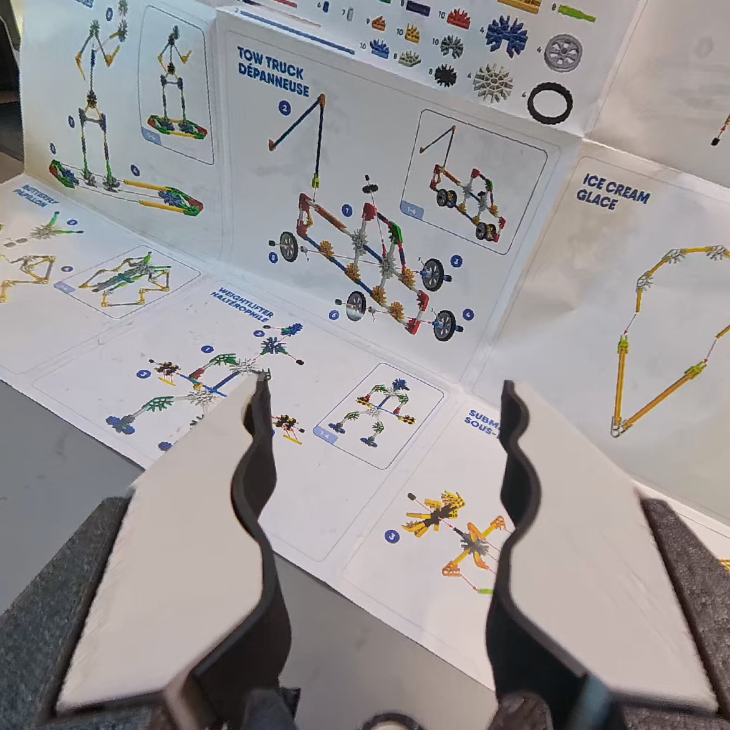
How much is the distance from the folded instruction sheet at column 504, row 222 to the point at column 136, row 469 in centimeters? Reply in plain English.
The distance is about 21.8 cm.
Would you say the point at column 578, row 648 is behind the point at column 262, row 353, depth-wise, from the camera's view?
nope
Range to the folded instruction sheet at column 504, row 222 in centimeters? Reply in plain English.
Roughly 27.1 cm.
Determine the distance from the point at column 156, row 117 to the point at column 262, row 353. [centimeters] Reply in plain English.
About 15.6 cm, straight-line.
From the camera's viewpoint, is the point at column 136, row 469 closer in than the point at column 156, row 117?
yep
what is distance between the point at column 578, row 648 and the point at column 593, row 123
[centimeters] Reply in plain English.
Straight line: 24.4 cm.
